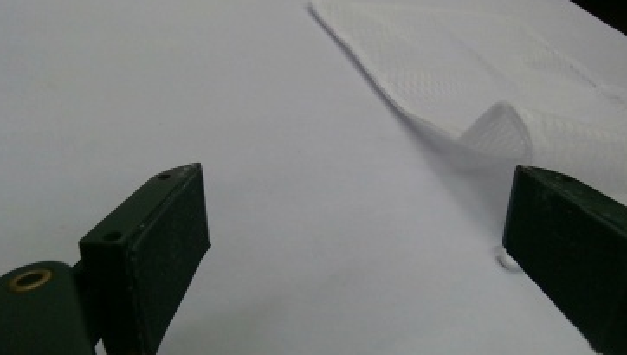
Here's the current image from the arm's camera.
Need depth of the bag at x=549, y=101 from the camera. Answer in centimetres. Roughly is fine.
About 33 cm.
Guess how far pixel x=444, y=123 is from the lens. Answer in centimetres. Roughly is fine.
About 27 cm.
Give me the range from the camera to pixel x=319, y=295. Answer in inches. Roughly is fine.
About 6 in.
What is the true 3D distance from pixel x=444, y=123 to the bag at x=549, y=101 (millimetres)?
About 141 mm.
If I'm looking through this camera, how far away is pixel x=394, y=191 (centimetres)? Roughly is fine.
About 21 cm.
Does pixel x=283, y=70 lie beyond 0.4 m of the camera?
No.
